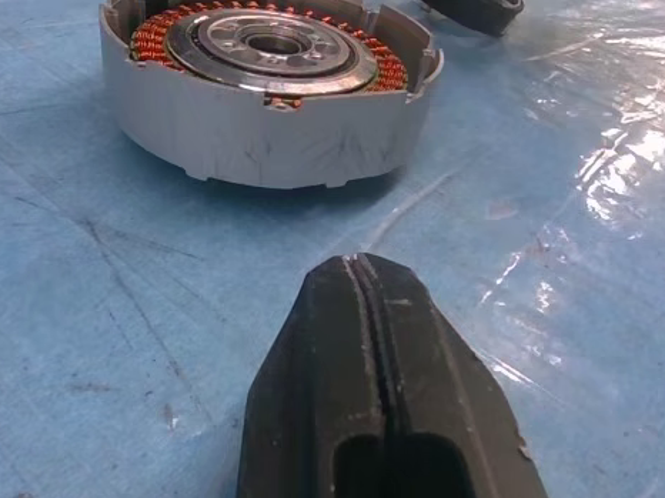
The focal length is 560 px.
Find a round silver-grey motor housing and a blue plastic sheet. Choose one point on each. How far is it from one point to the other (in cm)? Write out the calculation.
Round silver-grey motor housing: at (204, 114), depth ≈ 12.5 cm
Blue plastic sheet: at (62, 310), depth ≈ 11.1 cm
Gap in the image plane ≈ 5.0 cm
Depth gap = 12.5 - 11.1 = 1.4 cm
Distance = sqrt(gap in the image plane^2 + depth gap^2) = sqrt(5.0^2 + 1.4^2) = 5.2 cm
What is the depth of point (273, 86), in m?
0.14
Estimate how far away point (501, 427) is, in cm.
6.3
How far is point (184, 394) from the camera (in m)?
0.10
